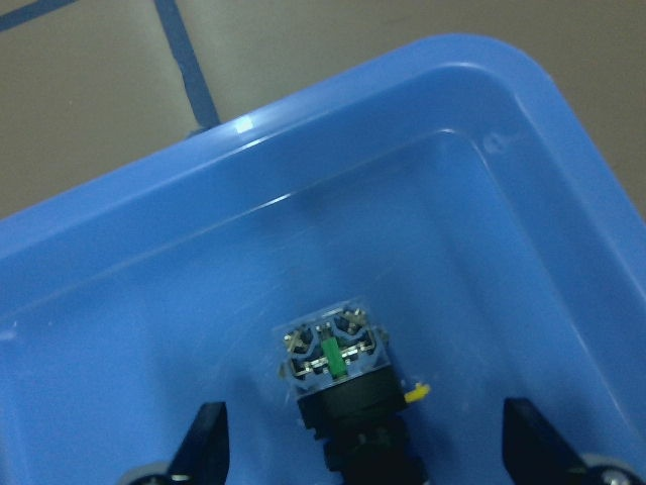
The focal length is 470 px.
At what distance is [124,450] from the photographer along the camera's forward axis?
0.571 ft

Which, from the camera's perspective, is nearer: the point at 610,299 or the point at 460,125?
the point at 610,299

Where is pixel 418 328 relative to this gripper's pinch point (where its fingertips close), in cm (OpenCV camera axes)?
(2.2, -2.6, 1.5)

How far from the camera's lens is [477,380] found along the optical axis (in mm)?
169

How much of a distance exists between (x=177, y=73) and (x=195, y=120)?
0.087 ft

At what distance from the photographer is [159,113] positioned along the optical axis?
8.29 inches

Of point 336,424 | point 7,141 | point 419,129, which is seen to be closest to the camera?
point 336,424

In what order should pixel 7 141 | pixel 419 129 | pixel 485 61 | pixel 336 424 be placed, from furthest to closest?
pixel 7 141, pixel 419 129, pixel 485 61, pixel 336 424

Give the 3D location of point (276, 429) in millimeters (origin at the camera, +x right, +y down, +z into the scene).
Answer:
(-19, 69, 172)

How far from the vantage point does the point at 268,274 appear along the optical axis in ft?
0.61

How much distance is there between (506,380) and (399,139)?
100 millimetres

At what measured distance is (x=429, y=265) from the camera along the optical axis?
0.18 meters

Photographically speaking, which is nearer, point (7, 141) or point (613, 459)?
point (613, 459)

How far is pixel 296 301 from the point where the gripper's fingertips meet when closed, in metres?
0.05

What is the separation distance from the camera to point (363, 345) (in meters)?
0.15

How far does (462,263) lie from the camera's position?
179 mm

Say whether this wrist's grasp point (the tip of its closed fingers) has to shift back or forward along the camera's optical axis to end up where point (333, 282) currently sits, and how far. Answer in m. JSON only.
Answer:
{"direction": "forward", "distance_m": 0.022}

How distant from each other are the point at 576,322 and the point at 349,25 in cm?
15.8

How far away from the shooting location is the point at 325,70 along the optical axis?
0.685 ft

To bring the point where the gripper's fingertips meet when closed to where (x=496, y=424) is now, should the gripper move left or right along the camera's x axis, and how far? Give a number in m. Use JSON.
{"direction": "right", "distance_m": 0.048}

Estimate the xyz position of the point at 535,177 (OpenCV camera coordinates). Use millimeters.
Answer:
(75, -23, 168)

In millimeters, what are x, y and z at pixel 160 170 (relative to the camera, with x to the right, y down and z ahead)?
(-61, -26, 171)

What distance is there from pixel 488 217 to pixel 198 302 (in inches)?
4.68

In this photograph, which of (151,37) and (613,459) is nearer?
(613,459)

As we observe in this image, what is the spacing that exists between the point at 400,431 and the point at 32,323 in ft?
0.49

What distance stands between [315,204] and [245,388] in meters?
0.08

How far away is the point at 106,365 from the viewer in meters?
0.18
